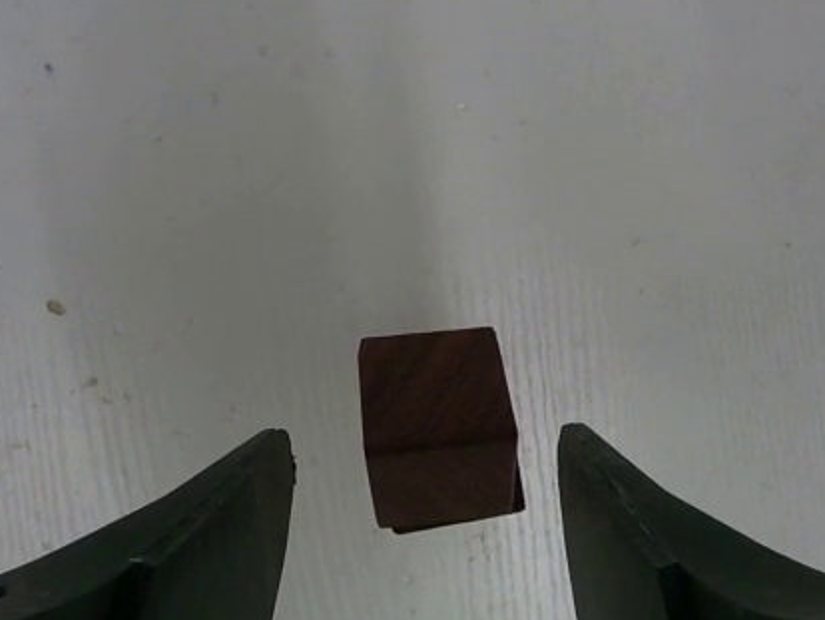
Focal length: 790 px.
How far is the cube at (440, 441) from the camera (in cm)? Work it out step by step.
Physical size ≈ 4.0 cm
Opposite edges: (431, 333), (448, 522)
Apparent size = √((448 - 431)² + (522 - 333)²) = 190 px
Distance from the camera = focal length × physical size / apparent size = 790 × 4.0 / 190 = 16.6 cm
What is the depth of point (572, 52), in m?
0.240
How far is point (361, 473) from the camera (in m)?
0.242
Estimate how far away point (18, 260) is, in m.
0.231
